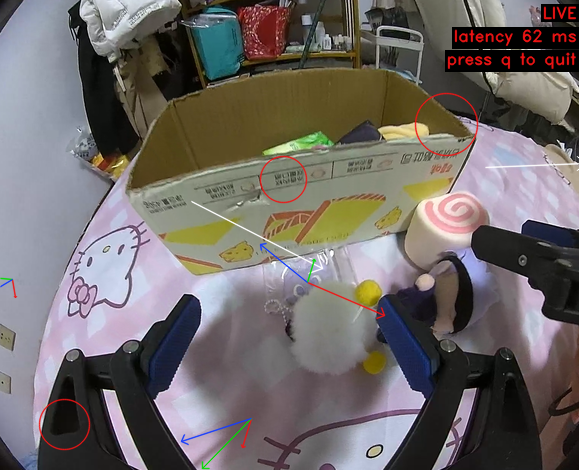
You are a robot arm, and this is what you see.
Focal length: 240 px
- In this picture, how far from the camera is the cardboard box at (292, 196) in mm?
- Approx. 139 mm.
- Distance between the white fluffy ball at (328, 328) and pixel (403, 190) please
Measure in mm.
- Approx. 109 mm.
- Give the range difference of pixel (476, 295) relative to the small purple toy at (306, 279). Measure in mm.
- Approx. -65 mm.
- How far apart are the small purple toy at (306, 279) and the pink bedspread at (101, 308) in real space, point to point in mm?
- Approx. 226 mm.
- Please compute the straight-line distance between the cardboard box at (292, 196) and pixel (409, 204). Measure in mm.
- Approx. 101 mm.
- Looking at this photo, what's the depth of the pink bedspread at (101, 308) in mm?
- Approx. 189 mm.
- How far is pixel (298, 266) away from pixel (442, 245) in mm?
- Approx. 120 mm.
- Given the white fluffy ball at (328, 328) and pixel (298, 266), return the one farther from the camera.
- Pixel (298, 266).
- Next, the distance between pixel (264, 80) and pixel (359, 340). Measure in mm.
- Approx. 236 mm.
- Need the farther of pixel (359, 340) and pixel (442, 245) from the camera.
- Pixel (442, 245).
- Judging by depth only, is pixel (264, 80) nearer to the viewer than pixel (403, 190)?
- No.
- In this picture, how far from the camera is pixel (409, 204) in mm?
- Approx. 172 mm.
